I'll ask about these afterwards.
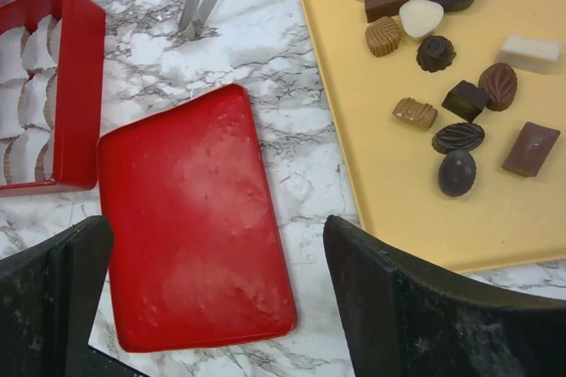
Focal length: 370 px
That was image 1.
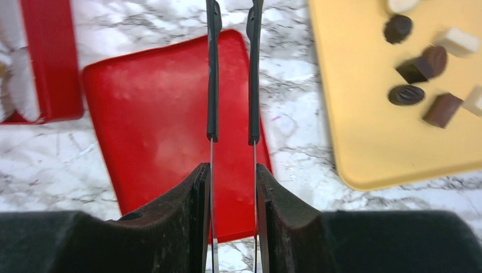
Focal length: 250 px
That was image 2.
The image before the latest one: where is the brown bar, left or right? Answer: right
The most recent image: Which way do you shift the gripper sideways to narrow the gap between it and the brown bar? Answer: right
